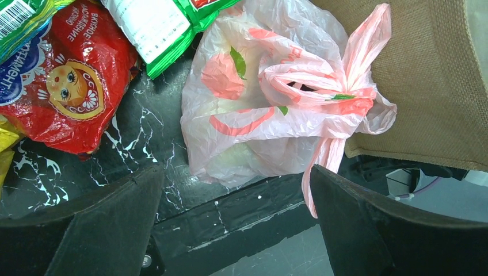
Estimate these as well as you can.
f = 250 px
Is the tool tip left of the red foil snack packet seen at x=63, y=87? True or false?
False.
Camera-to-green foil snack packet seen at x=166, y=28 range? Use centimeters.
Roughly 29.5 cm.
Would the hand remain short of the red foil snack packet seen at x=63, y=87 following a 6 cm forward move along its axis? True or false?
True.
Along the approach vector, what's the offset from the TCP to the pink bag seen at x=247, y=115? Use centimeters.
Roughly 10.9 cm.
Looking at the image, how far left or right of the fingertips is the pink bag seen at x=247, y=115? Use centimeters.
Right by 1.0 cm.
